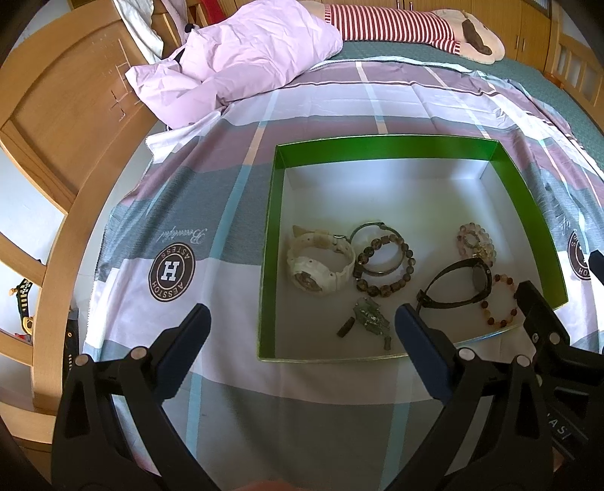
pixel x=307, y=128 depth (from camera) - 35.2 cm
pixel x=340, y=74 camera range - 45.2 cm
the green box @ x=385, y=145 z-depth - 22.2 cm
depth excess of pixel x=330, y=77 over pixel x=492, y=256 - 25.0 cm
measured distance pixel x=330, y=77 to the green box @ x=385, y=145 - 36.1 cm
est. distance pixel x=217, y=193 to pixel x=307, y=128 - 17.9 cm
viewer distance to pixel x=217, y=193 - 31.1 cm
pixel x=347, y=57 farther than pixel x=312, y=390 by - 33.0 cm
